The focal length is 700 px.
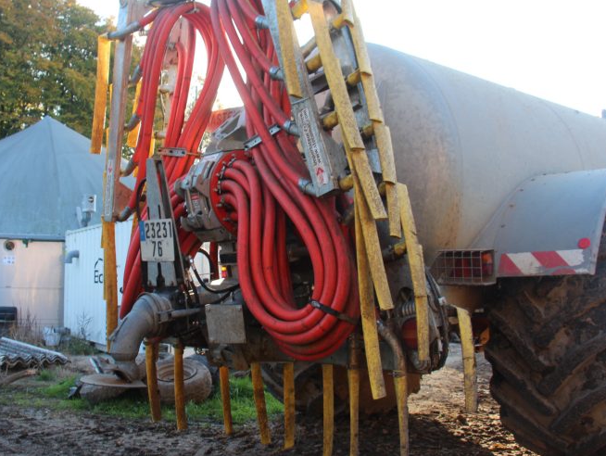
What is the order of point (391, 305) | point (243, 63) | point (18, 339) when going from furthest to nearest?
point (18, 339) > point (243, 63) > point (391, 305)

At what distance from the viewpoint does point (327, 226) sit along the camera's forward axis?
10.4 ft

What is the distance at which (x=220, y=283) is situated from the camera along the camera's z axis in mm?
3942

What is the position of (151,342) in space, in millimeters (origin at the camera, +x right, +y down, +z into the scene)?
(-859, 649, 3973)

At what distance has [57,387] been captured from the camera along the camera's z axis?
7.63 meters

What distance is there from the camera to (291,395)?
3.88 meters

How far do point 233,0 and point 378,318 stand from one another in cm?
181

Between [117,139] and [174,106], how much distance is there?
43 cm

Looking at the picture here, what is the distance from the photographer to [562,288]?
11.3 feet

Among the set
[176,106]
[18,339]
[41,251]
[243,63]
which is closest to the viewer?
[243,63]

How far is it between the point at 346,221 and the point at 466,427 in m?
2.82

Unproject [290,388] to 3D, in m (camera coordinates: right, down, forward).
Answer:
(-0.07, 0.89, 3.86)

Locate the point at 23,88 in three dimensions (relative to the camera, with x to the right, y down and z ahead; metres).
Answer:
(-9.12, -4.55, 22.90)

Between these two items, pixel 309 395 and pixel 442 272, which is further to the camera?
pixel 309 395

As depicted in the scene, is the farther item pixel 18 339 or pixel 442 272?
pixel 18 339

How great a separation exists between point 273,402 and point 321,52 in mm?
4238

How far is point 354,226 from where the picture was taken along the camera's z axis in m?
3.19

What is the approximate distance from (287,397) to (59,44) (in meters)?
23.7

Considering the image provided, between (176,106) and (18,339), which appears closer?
(176,106)

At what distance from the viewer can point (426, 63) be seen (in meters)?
4.07

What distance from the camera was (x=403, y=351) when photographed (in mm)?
3161

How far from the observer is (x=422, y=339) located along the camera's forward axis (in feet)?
9.78

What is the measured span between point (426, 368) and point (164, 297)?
4.77 ft
